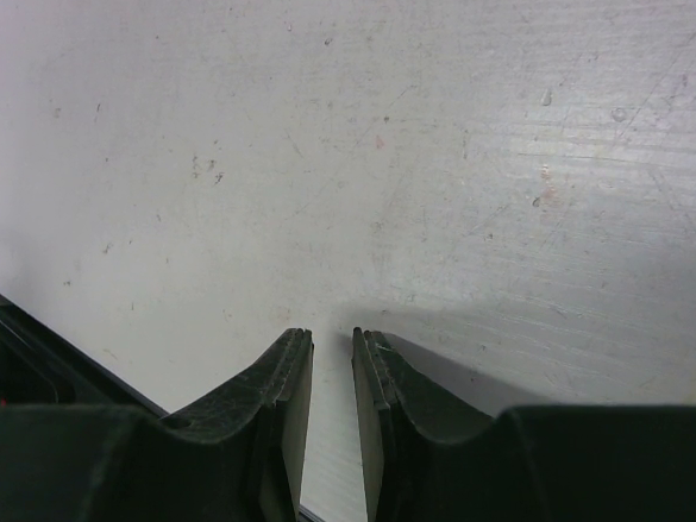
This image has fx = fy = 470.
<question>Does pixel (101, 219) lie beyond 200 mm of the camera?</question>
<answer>yes</answer>
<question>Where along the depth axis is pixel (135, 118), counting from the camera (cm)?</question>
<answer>23.2 cm from the camera.</answer>
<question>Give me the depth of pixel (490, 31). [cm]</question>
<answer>Depth: 12.7 cm.</answer>
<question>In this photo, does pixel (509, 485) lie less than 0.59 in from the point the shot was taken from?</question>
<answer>no</answer>
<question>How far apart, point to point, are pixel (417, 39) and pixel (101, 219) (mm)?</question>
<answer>Best guess: 198 mm.</answer>
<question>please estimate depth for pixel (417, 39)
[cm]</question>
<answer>It's 14.0 cm away.</answer>
